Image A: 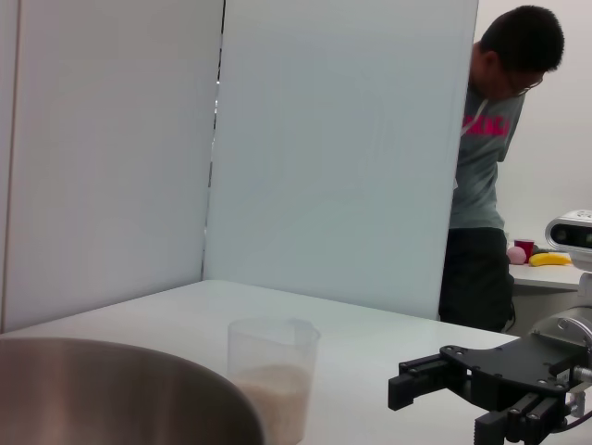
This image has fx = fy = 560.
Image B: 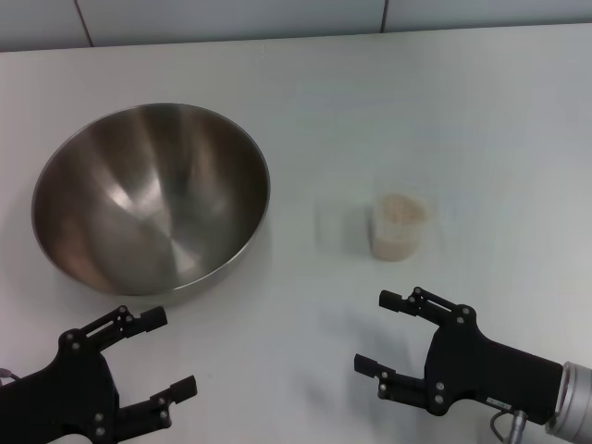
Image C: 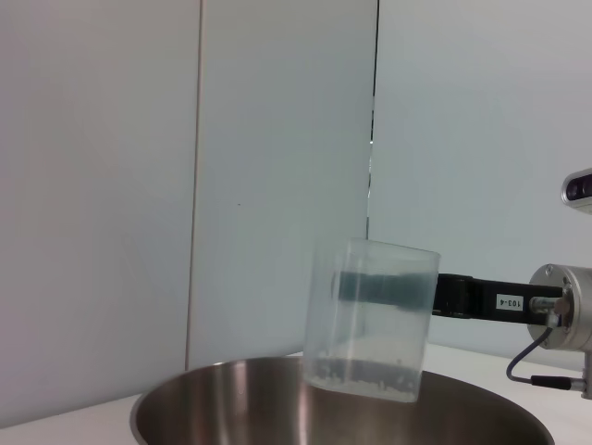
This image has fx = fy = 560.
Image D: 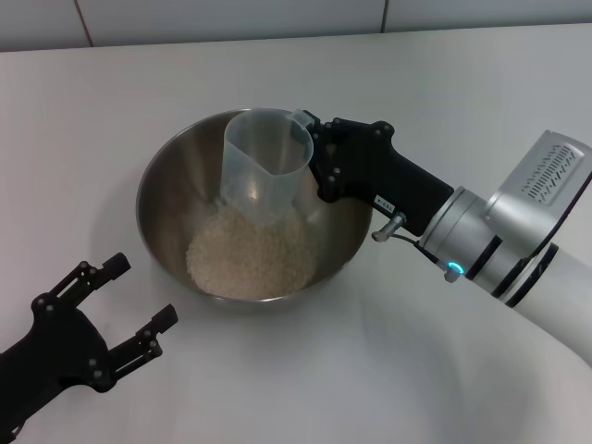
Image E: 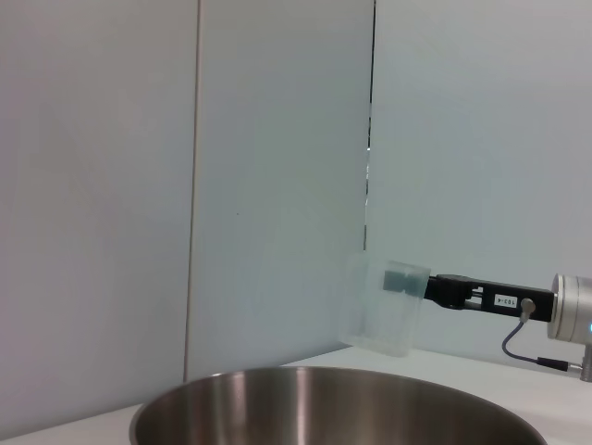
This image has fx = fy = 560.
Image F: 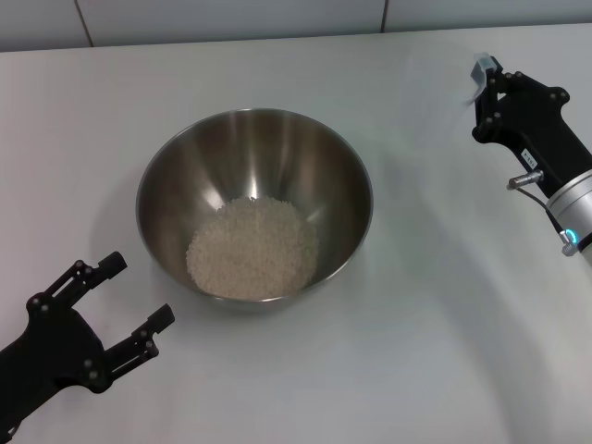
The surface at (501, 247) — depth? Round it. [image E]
0.83 m

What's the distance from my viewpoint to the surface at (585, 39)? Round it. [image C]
0.77 m

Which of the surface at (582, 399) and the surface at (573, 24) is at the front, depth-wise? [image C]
the surface at (582, 399)

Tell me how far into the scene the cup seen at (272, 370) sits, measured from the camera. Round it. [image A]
0.37 m

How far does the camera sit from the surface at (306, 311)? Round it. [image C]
0.83 m

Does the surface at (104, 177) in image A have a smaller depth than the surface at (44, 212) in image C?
no

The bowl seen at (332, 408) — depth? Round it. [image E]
0.40 m

